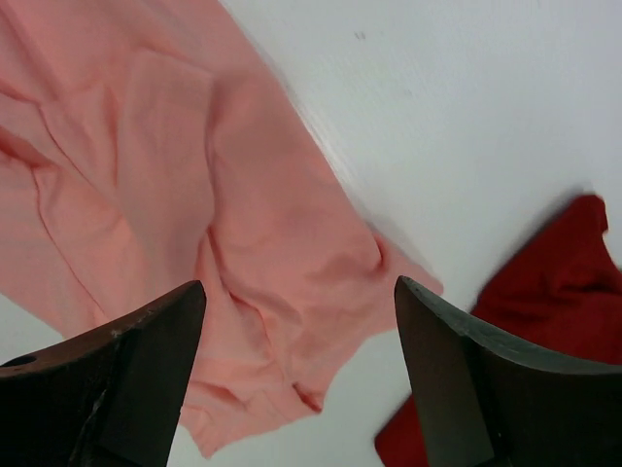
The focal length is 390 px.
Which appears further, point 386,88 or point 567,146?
point 567,146

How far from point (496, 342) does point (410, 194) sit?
18.8 centimetres

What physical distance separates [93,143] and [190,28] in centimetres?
7.5

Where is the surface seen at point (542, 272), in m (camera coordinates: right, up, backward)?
(0.166, -0.026, -0.275)

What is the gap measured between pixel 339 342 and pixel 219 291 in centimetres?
8.9

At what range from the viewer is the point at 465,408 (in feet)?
0.27

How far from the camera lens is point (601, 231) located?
0.26 metres

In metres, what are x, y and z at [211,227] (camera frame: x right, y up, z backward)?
(-0.059, 0.005, -0.223)

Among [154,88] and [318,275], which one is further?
[318,275]

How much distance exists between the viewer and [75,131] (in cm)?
18.8

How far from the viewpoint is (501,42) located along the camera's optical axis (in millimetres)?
234

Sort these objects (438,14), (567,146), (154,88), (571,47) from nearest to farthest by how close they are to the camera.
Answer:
(154,88) < (438,14) < (571,47) < (567,146)

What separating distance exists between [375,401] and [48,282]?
266 mm

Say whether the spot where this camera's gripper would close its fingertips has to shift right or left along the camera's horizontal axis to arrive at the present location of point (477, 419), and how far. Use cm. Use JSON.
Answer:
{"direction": "right", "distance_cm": 3.8}

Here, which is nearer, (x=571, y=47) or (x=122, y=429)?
(x=122, y=429)

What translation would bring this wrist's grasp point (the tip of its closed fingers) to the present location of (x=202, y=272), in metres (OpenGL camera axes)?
(-0.060, -0.002, -0.076)

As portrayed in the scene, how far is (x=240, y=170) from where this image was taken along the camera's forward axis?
215 mm

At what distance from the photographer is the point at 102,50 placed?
178 mm

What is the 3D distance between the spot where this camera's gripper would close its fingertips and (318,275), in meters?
0.10

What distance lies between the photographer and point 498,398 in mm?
67

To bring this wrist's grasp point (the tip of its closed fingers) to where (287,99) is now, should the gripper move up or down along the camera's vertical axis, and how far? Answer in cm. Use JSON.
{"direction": "up", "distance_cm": 9.5}

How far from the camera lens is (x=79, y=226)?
0.21 meters

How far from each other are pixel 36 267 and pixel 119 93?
0.11 metres

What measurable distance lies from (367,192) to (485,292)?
134 mm

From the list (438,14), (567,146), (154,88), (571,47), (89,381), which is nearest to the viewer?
(89,381)

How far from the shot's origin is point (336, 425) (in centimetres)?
33.9

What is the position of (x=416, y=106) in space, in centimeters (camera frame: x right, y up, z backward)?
(6.5, 8.1, -23.9)
